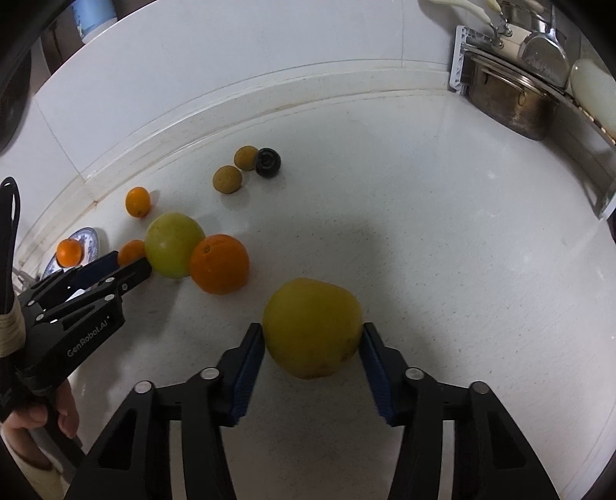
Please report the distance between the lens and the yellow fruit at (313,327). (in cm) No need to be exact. I'd estimate 9 cm.
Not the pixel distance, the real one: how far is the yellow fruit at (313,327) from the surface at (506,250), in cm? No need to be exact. It comes to 17 cm.
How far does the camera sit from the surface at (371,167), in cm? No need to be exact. Roughly 21 cm.
